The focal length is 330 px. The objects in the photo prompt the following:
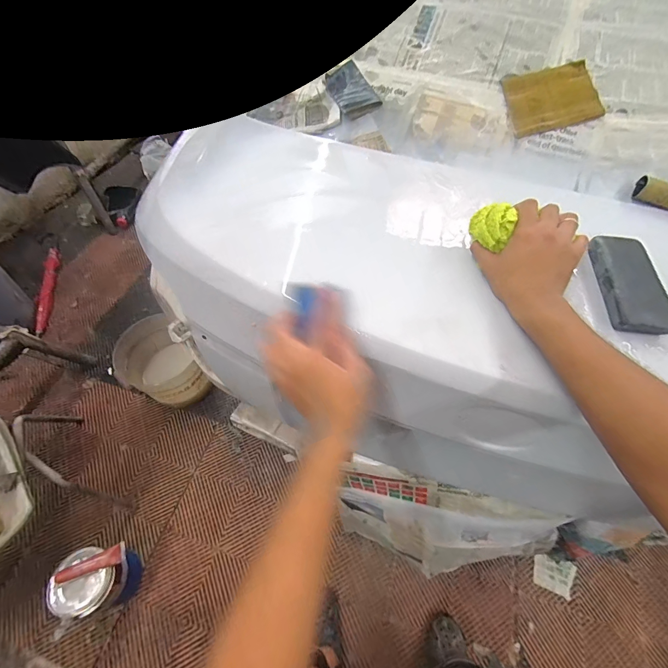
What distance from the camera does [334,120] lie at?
0.585 metres

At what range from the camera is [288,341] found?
0.365 meters

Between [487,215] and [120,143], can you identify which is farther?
[120,143]

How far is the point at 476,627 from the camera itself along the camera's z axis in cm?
104.6

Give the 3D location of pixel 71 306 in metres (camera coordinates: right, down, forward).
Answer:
(-1.271, -0.134, 1.608)

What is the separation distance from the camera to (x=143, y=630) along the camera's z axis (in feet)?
3.354

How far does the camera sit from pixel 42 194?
1869 millimetres

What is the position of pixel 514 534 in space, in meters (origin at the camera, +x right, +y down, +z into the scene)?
(0.420, 0.468, 0.774)

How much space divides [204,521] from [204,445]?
0.270 meters

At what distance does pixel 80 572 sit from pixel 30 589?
354 mm

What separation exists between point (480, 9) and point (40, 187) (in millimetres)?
2280

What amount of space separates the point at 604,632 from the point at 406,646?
62.2 centimetres

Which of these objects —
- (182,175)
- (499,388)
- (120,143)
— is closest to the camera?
(499,388)

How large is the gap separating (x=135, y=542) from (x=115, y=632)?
231 mm

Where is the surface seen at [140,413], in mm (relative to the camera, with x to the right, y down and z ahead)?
(-801, 329, 1374)

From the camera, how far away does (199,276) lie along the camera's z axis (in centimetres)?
47.7

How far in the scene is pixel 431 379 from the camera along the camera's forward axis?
1.296 feet

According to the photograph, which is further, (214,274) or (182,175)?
(182,175)

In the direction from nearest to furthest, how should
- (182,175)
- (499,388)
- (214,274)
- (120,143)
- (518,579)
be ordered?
(499,388), (214,274), (182,175), (518,579), (120,143)

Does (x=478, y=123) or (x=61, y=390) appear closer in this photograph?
(x=478, y=123)

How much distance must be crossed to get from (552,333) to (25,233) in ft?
8.297

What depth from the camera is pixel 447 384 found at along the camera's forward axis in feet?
1.284

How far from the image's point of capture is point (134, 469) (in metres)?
1.251
